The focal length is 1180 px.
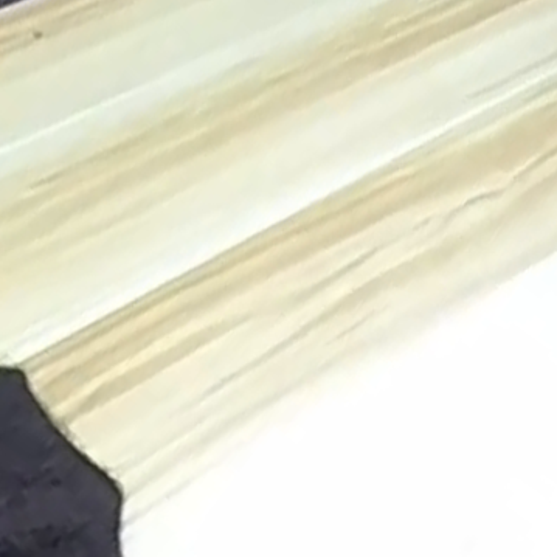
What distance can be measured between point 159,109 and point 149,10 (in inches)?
5.07

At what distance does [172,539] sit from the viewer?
700 millimetres

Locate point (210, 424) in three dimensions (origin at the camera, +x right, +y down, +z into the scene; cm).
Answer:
(-4.2, 8.9, 72.7)

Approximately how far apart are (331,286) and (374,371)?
0.209 feet

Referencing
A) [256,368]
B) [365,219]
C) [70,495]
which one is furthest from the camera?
[365,219]

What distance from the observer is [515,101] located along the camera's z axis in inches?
34.94

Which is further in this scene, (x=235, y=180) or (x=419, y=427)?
(x=235, y=180)

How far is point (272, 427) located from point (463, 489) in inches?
5.01

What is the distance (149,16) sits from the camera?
3.247 ft

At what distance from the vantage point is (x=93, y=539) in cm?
64.4

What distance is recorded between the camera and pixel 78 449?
0.702 metres

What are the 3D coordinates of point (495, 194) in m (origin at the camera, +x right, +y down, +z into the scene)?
(0.155, -0.060, 0.842)

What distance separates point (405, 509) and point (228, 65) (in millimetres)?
394

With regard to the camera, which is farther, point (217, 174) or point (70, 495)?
point (217, 174)

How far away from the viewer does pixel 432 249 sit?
31.75 inches

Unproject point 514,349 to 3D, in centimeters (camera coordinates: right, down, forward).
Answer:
(15.8, 4.7, 78.3)

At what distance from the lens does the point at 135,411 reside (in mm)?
715

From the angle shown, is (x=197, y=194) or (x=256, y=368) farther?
(x=197, y=194)

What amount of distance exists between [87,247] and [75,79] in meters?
0.182

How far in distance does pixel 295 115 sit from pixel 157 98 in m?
0.110

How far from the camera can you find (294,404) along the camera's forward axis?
2.451 ft

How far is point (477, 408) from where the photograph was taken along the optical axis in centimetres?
76.0

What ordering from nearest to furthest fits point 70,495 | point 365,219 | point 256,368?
point 70,495 → point 256,368 → point 365,219
